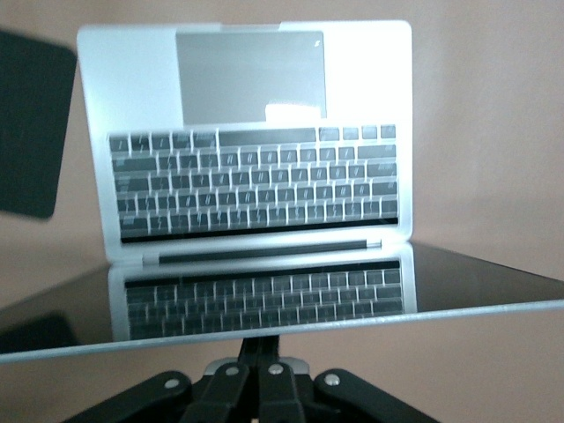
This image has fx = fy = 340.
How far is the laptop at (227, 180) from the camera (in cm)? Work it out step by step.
Actual size ≈ 30.2 cm
Edges: (97, 183), (410, 177)
Apparent size = √((410 - 97)² + (183 - 177)²) = 313 px
Distance from the camera = focal length × actual size / apparent size = 340 × 30.2 / 313 = 32.8 cm
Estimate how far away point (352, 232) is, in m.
0.345
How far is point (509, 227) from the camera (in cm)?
36.6
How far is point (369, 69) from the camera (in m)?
0.325
